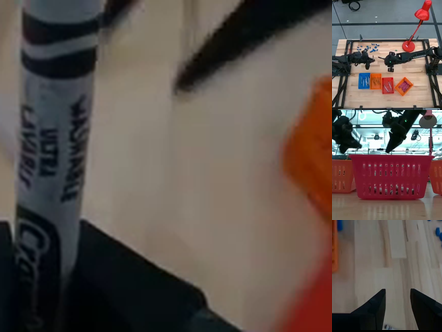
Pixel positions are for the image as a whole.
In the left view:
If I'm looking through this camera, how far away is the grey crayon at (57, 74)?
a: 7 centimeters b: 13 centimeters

a

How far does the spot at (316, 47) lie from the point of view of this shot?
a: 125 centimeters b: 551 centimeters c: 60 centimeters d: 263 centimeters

c

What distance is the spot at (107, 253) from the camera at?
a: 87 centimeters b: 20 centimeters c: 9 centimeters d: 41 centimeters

c

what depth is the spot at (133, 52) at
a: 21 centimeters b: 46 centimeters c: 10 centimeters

b

